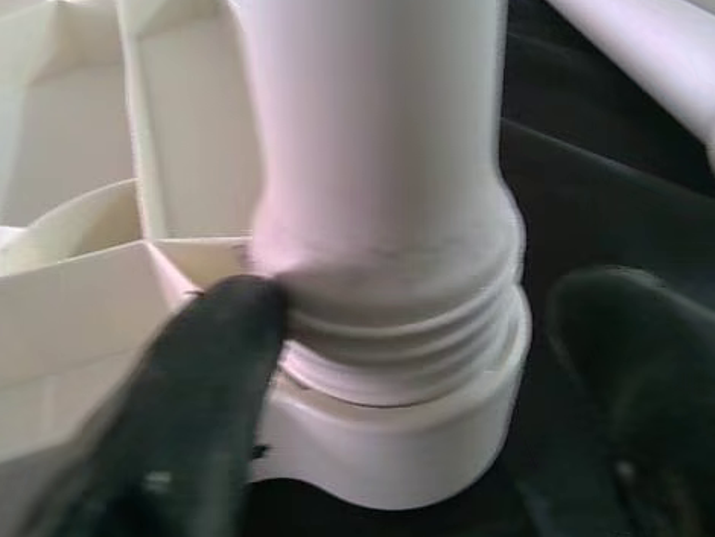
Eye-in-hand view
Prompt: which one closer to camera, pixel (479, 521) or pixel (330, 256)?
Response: It's pixel (330, 256).

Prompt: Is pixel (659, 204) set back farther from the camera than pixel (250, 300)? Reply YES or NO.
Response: YES

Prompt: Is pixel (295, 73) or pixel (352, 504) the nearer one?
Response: It's pixel (295, 73).

